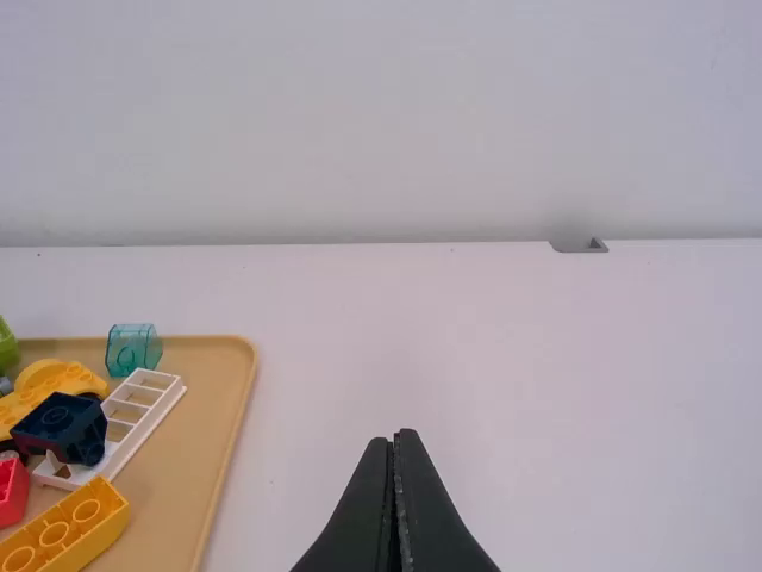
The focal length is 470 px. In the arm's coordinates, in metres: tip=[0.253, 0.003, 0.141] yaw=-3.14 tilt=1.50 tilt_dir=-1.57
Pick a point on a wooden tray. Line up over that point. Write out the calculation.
Wooden tray: pixel (170, 483)
Going straight down, the gripper lands: below the image
Error right in the image ~ -0.141 m
Error up in the image ~ 0.126 m
Image right, in the arm's axes = (cos(yaw), sin(yaw)) = (cos(-3.14), sin(-3.14)) = (-1.000, -0.002)
Image up, in the arm's axes = (-sin(yaw), cos(yaw)) = (0.002, -1.000)
Move = error right * image right + error up * image up = -0.141 * (-1.000, -0.002) + 0.126 * (0.002, -1.000) = (0.141, -0.126) m
Target = tip + move = (0.253, 0.003) + (0.141, -0.126) = (0.394, -0.123) m
Distance to move = sqrt(0.141**2 + (-0.126)**2) = 0.189 m
Lined up before moving (within 0.02 m)? 0.189 >= 0.02, so no
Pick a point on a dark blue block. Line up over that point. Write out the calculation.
Dark blue block: pixel (64, 426)
Going straight down, the gripper lands: below the image
Error right in the image ~ -0.191 m
Error up in the image ~ 0.127 m
Image right, in the arm's axes = (cos(yaw), sin(yaw)) = (cos(-3.14), sin(-3.14)) = (-1.000, -0.002)
Image up, in the arm's axes = (-sin(yaw), cos(yaw)) = (0.002, -1.000)
Move = error right * image right + error up * image up = -0.191 * (-1.000, -0.002) + 0.127 * (0.002, -1.000) = (0.191, -0.127) m
Target = tip + move = (0.253, 0.003) + (0.191, -0.127) = (0.444, -0.124) m
Distance to move = sqrt(0.191**2 + (-0.127)**2) = 0.229 m
Lined up before moving (within 0.02 m)? 0.229 >= 0.02, so no
